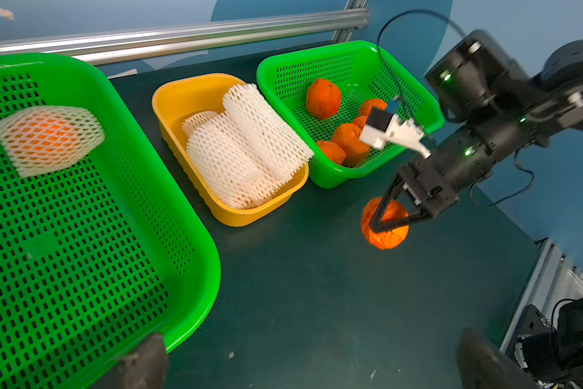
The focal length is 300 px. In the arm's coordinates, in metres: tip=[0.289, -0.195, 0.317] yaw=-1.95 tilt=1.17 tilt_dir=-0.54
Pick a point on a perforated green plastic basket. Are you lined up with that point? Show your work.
Perforated green plastic basket: pixel (49, 266)
Spot straight below the gripper: (217, 388)
Gap right in the picture ≈ -0.198 m
Gap up in the picture ≈ 0.098 m
Picture right, in the arm's axes = (cos(yaw), sin(yaw)) = (cos(-1.95), sin(-1.95)) = (-0.370, -0.929)
Picture up, in the arm's axes = (-sin(yaw), cos(yaw)) = (0.929, -0.370)
Move = gap right × picture right + gap up × picture up = -0.198 × (-0.370, -0.929) + 0.098 × (0.929, -0.370) = (0.164, 0.148) m
Goal = tip + move = (0.289, -0.195) + (0.164, 0.148) = (0.453, -0.047) m
Distance to move = √(0.164² + 0.148²) = 0.221 m
Lined up (within 0.02 m)? 0.221 ≥ 0.02, so no
